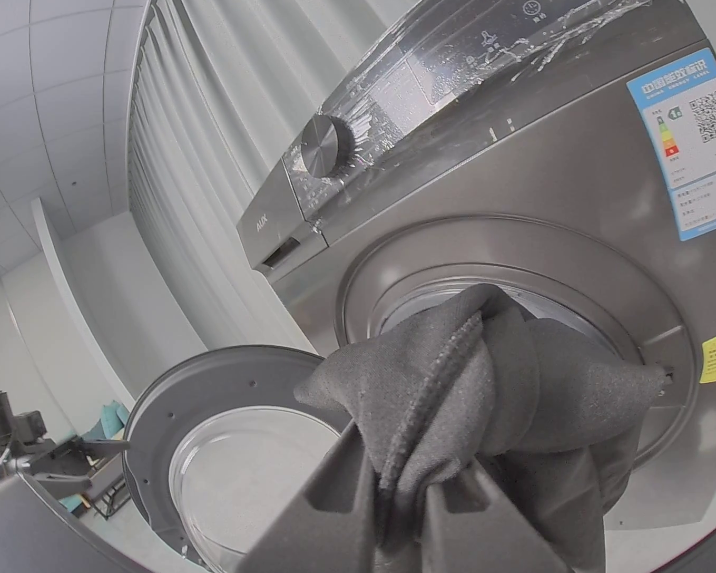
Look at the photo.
Depth of pixel (237, 200) minus depth of pixel (474, 73)? Answer in inches.
47
I'd like the distance from the camera to pixel (363, 106). Answer in inches.
8
Quick one: depth of pixel (629, 184)? Answer in inches.
5
How far into the scene is pixel (567, 292), counting from the camera? Answer in inches.
7
